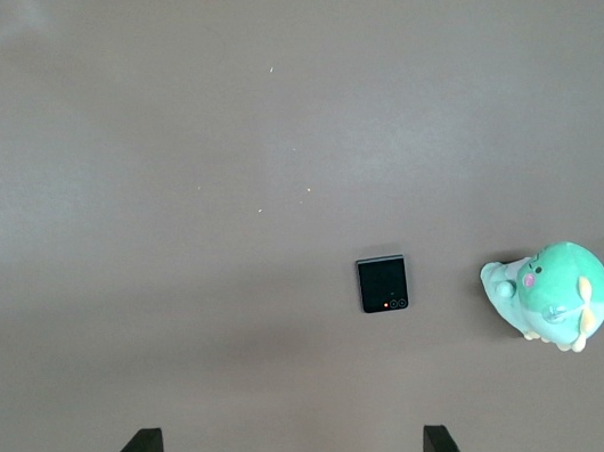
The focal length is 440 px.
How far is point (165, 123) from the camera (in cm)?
65.6
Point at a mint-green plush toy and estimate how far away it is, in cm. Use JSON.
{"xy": [554, 295], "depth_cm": 51.3}
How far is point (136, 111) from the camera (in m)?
0.655
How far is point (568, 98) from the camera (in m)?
0.635
